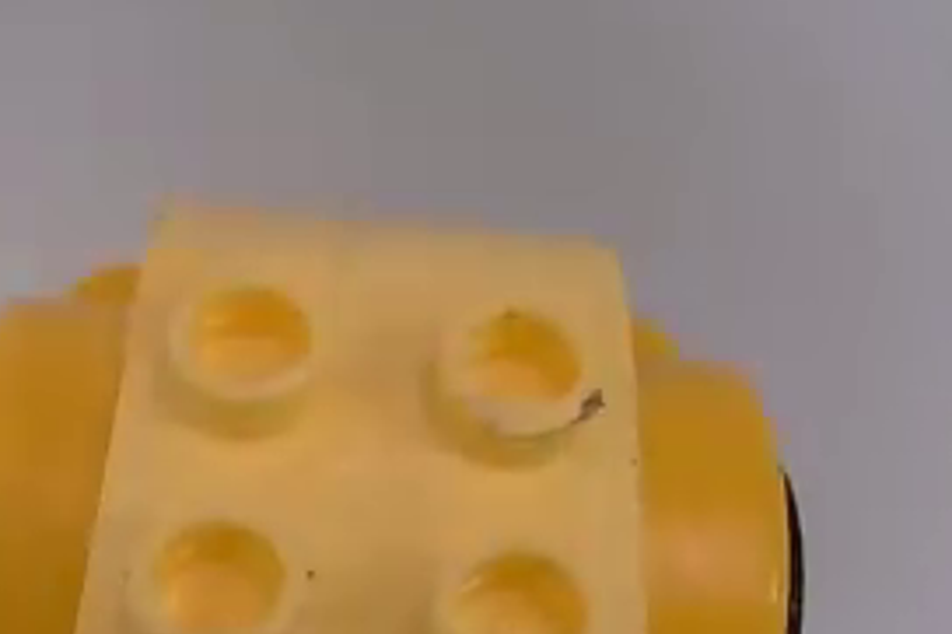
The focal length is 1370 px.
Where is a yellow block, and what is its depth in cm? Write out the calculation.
Position in the image: (365, 628)
Opposite edges: (96, 521), (637, 567)
Apparent size = √((637 - 96)² + (567 - 521)²) = 543 px
Actual size ≈ 3.0 cm
Depth = focal length · actual size / apparent size = 1370 · 3.0 / 543 = 7.6 cm
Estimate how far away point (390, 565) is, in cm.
7.6
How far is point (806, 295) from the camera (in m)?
0.139
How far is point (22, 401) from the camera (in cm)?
8.8
